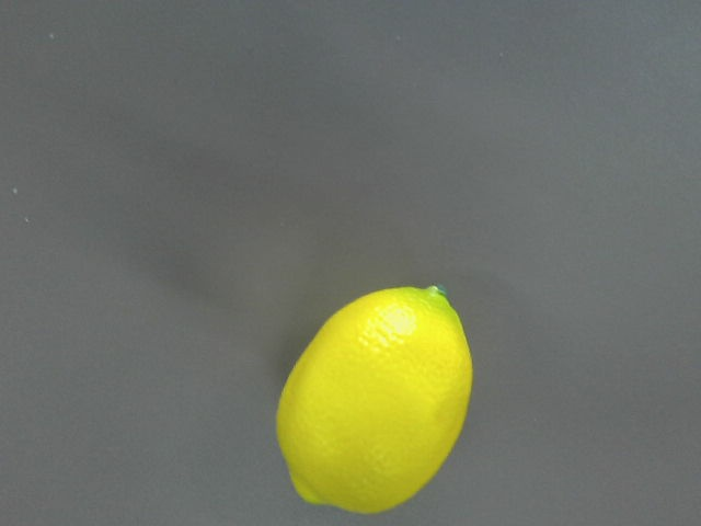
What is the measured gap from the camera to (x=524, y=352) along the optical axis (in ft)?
0.750

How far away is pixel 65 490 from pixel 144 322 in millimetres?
78

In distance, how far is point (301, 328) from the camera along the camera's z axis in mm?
222

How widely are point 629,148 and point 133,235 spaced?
0.222 meters

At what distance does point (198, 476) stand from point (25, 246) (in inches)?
4.79

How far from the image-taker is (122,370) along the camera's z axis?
8.52 inches

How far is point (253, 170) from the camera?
0.220 m

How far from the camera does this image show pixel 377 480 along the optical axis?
0.166 metres

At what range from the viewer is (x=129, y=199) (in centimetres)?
21.6

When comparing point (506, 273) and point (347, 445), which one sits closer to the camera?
point (347, 445)

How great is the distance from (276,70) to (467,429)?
0.178 meters

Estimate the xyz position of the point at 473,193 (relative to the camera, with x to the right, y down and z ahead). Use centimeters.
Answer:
(5.4, -3.2, 22.6)

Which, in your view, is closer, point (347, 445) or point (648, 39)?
point (347, 445)

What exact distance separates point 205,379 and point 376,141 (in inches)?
4.99

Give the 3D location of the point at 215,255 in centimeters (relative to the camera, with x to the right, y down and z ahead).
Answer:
(-5.8, -0.4, 21.9)

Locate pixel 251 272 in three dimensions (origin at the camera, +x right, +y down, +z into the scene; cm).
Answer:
(-4.3, 0.3, 22.0)

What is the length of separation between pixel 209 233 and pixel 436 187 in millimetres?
101

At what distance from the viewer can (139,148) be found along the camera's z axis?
0.216 m

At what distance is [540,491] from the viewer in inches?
9.11

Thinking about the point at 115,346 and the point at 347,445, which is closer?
the point at 347,445

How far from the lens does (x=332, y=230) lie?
0.730ft
